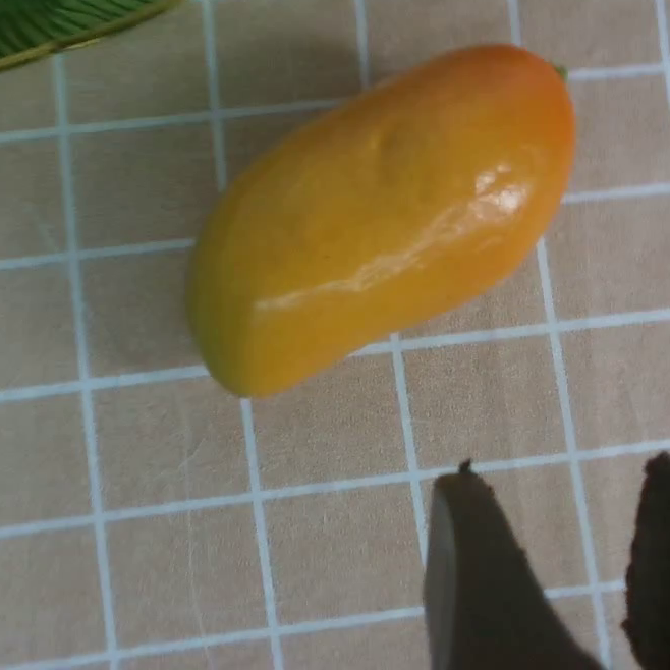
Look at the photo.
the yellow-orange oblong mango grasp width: 6 centimetres
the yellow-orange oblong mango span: 11 centimetres
